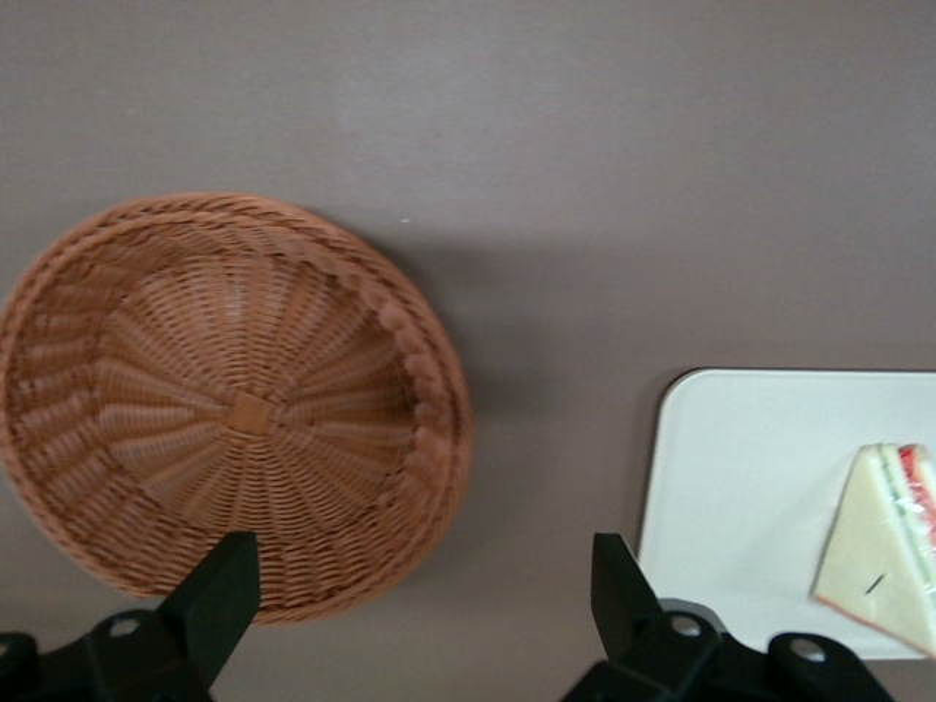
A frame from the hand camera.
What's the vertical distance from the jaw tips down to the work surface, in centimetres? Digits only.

24.1

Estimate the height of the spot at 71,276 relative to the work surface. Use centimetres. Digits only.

4.6

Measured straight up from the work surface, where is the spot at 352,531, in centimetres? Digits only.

1.9

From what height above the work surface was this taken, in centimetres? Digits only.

38.1

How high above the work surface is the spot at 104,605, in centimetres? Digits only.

0.0

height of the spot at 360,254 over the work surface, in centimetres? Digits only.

5.6

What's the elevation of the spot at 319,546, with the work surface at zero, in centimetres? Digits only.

1.9

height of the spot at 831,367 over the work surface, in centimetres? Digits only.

0.0

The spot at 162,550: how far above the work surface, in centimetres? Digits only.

2.9

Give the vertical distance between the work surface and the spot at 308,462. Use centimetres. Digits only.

1.7

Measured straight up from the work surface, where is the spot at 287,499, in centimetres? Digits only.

1.6

